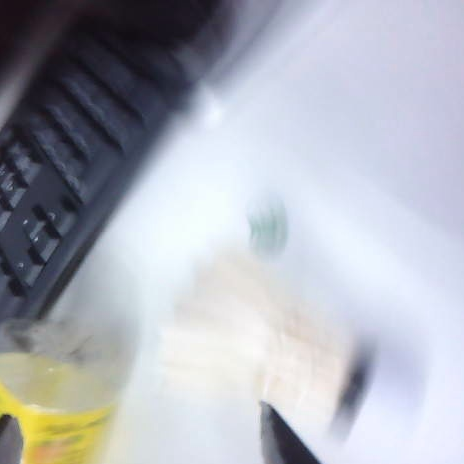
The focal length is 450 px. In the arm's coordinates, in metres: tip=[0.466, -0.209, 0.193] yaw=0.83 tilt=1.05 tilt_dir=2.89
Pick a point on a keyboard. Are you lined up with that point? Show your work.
Keyboard: at (24, 220)
Spot straight below the gripper: (332, 423)
Gap right in the picture ≈ -0.164 m
Gap up in the picture ≈ 0.111 m
Picture right, in the arm's axes = (cos(yaw), sin(yaw)) = (cos(0.83), sin(0.83)) = (0.675, 0.738)
Picture up, in the arm's axes = (-sin(yaw), cos(yaw)) = (-0.738, 0.675)
Move = gap right × picture right + gap up × picture up = -0.164 × (0.675, 0.738) + 0.111 × (-0.738, 0.675) = (-0.193, -0.046) m
Target = tip + move = (0.466, -0.209) + (-0.193, -0.046) = (0.273, -0.255) m
Length of the move = √((-0.193)² + (-0.046)²) = 0.198 m
Lined up (within 0.02 m)? 0.198 ≥ 0.02, so no
